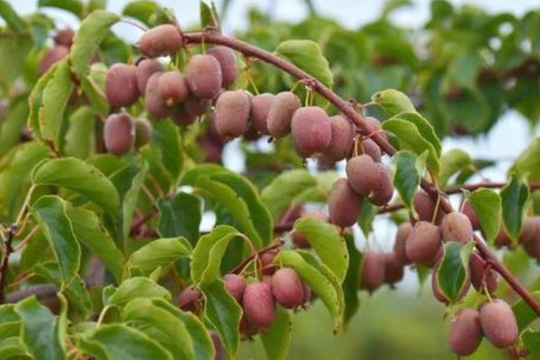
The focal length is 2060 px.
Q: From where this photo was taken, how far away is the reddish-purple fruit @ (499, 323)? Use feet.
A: 3.9
